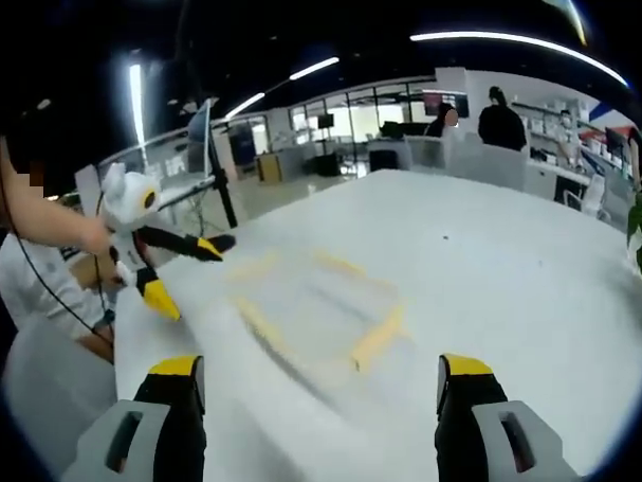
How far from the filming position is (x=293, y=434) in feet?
0.457

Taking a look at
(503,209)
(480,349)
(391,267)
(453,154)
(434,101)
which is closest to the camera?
(480,349)

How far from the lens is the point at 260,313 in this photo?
29.0 cm

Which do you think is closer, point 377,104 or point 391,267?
point 391,267

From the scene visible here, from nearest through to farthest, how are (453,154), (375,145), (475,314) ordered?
(475,314)
(453,154)
(375,145)

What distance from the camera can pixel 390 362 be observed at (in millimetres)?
195

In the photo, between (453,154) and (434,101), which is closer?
(453,154)

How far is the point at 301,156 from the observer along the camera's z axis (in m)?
4.690

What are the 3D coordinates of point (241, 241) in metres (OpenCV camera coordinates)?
(-0.193, -0.001, 0.523)

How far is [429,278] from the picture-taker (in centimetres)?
30.1

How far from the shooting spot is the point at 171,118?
3613 mm

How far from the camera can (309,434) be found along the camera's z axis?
0.139 meters

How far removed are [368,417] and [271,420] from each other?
8.8 centimetres

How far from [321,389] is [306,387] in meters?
0.015

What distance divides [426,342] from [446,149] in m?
1.306

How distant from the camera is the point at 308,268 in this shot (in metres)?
0.375

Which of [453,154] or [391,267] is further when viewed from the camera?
[453,154]

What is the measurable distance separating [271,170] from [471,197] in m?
4.504

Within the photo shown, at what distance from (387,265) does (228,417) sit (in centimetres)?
30.7

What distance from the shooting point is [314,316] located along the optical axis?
273mm

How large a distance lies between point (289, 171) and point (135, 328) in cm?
466.0

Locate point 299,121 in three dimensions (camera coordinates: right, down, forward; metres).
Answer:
(-0.526, -3.053, 5.128)

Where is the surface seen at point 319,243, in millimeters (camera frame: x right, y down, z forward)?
(-2, 4, 449)
